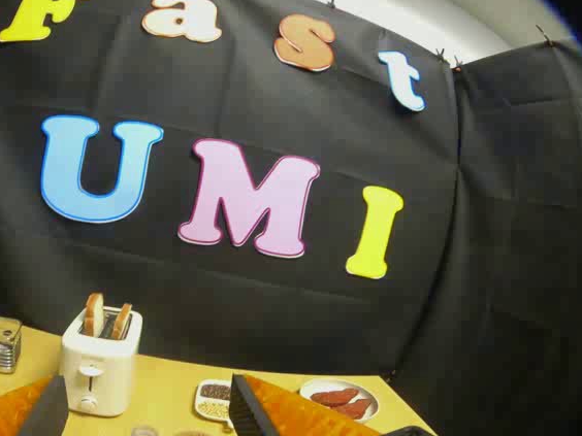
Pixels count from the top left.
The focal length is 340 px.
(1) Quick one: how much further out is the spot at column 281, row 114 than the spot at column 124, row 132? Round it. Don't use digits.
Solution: seven inches
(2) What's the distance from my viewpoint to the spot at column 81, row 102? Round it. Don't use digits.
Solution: twenty-nine inches
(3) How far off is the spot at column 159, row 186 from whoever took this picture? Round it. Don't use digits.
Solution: thirty-two inches
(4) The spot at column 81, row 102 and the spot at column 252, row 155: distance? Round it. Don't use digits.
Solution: twenty inches
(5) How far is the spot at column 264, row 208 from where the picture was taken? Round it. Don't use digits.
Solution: thirty-six inches
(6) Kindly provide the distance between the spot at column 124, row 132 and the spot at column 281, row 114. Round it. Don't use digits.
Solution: eighteen inches
